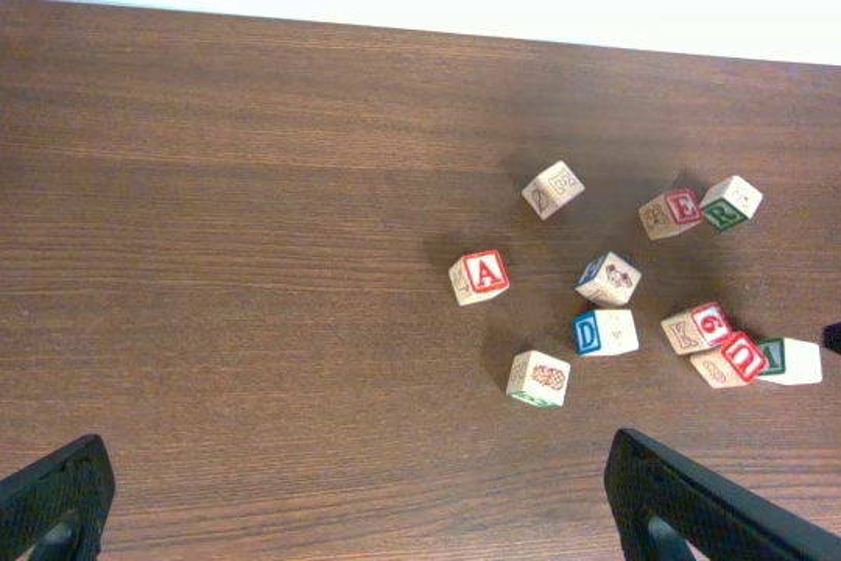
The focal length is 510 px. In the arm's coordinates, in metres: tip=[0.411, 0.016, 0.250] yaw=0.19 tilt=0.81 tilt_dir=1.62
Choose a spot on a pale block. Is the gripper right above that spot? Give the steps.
Pale block: at (539, 373)
Going straight down, the gripper lands at: (302, 460)
Error right in the image ≈ 0.160 m
Error up in the image ≈ 0.060 m
Image right, in the arm's axes = (cos(yaw), sin(yaw)) = (cos(0.19), sin(0.19)) = (0.982, 0.189)
Image up, in the arm's axes = (-sin(yaw), cos(yaw)) = (-0.189, 0.982)
Move = error right × image right + error up × image up = 0.160 × (0.982, 0.189) + 0.060 × (-0.189, 0.982) = (0.146, 0.089) m
Goal = tip + move = (0.411, 0.016) + (0.146, 0.089) = (0.557, 0.105) m
Length of the move = √(0.146² + 0.089²) = 0.171 m
Lined up (within 0.02 m)? 0.171 ≥ 0.02, so no
